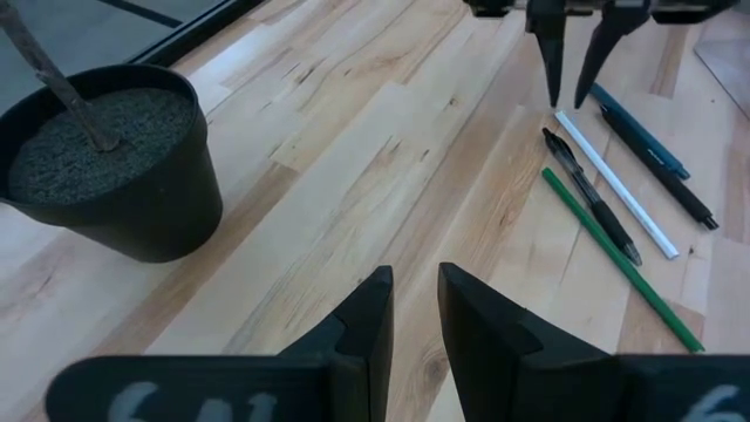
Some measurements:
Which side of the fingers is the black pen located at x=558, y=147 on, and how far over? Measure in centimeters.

From here, 14.8 cm to the right.

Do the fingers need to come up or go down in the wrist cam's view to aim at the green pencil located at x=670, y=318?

Down, in the image.

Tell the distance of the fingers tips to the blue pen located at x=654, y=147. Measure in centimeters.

Around 32.7 cm, I'd say.

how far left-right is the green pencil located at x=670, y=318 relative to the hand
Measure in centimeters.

18.3 cm to the right or so.

